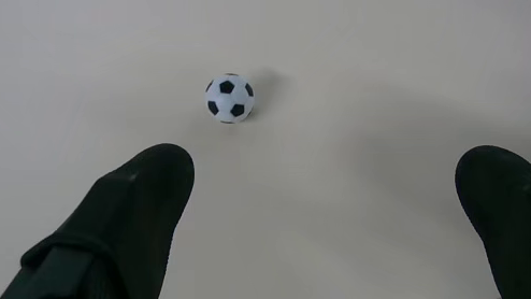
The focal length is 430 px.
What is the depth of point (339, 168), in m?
0.166
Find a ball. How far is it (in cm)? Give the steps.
Position in the image: (230, 98)
Edges: (206, 106), (253, 91)
Apparent size = √((253 - 206)² + (106 - 91)²) = 49 px
True size ≈ 2.3 cm
Distance from the camera = focal length × true size / apparent size = 430 × 2.3 / 49 = 20.2 cm
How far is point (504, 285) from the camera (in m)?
0.083
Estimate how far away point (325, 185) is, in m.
0.163
